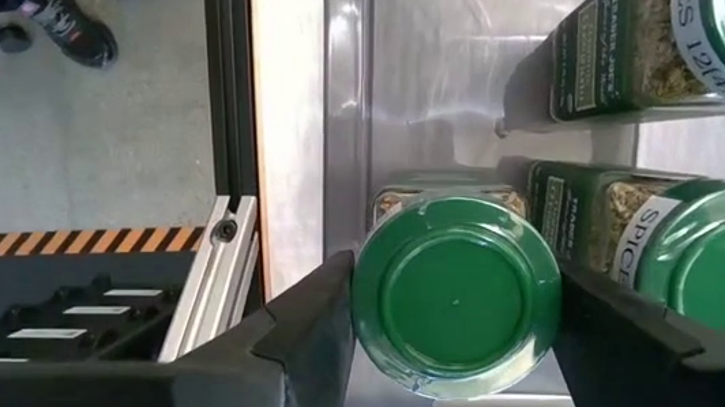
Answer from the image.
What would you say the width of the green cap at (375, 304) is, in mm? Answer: I'd say 43 mm.
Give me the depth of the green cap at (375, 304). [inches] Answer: The green cap at (375, 304) sits about 3.5 in away.
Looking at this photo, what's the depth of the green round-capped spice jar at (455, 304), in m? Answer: Approximately 0.088 m.
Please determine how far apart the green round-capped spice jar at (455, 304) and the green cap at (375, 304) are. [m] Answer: Roughly 0.016 m.
